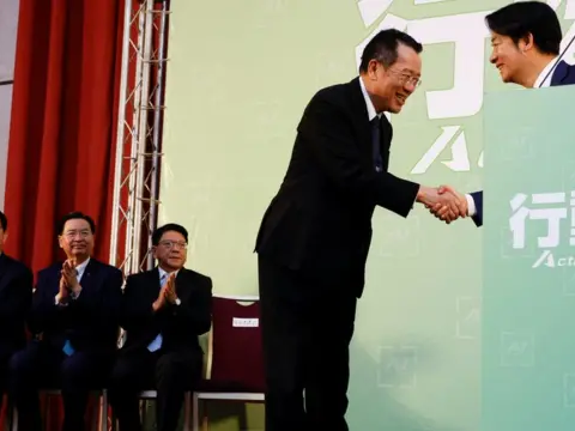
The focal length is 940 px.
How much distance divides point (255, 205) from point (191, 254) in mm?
381

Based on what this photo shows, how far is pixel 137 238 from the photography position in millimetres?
4203

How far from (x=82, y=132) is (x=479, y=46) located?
204 cm

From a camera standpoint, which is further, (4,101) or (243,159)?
(4,101)

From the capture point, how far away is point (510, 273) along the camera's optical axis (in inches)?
62.9

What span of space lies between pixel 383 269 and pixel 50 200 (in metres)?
1.77

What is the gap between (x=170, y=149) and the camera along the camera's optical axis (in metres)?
4.30

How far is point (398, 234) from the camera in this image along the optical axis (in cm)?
379

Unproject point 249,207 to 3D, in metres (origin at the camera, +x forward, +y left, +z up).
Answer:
(4.11, 0.16, 0.03)

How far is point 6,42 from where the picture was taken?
16.6 ft

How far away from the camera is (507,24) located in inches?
91.6

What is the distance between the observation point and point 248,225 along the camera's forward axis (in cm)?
410

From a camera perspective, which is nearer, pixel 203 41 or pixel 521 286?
pixel 521 286

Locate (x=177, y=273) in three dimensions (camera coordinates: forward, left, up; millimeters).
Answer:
(3841, 448, -237)

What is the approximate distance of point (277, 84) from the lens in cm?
410

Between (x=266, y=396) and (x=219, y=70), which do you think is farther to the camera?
(x=219, y=70)

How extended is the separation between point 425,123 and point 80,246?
149 centimetres

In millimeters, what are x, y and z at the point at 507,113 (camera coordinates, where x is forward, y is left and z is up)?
(1634, -379, 177)

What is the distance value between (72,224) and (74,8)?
144 cm

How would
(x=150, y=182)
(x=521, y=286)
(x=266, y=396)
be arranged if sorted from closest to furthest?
(x=521, y=286) < (x=266, y=396) < (x=150, y=182)

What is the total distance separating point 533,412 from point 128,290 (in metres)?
2.55

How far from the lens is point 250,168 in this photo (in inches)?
162

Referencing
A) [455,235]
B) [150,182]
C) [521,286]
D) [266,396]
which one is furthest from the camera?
[150,182]
